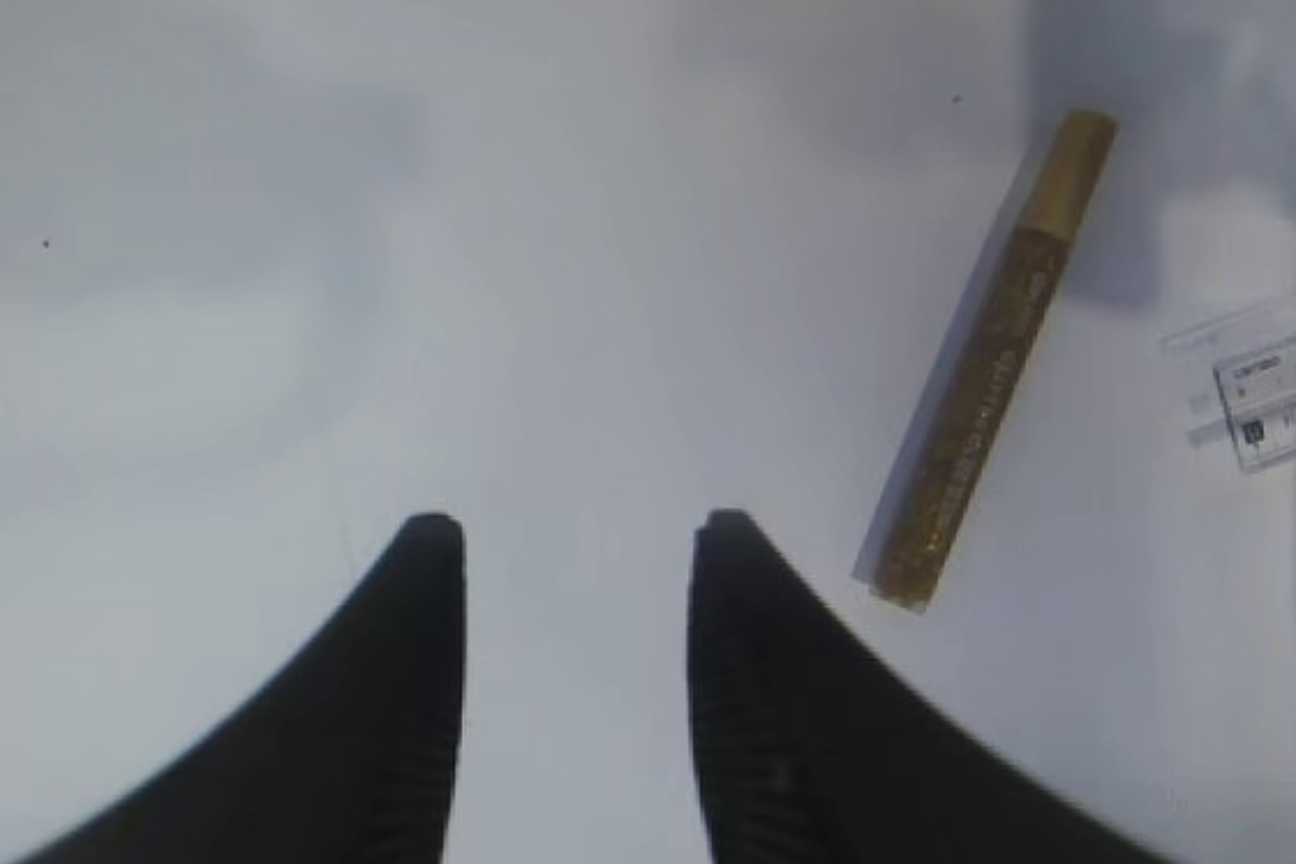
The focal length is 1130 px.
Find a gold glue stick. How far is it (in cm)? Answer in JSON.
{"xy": [994, 366], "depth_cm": 27.9}
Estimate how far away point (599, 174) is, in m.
0.278
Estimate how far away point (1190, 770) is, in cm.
30.1
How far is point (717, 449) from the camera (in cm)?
28.4
